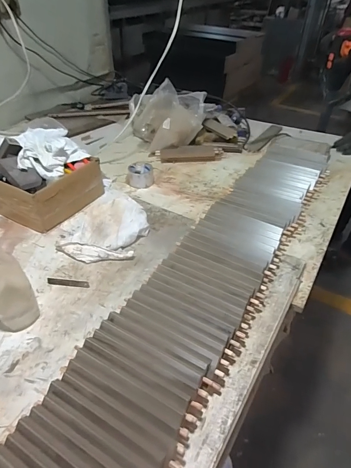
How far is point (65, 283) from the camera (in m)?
0.732
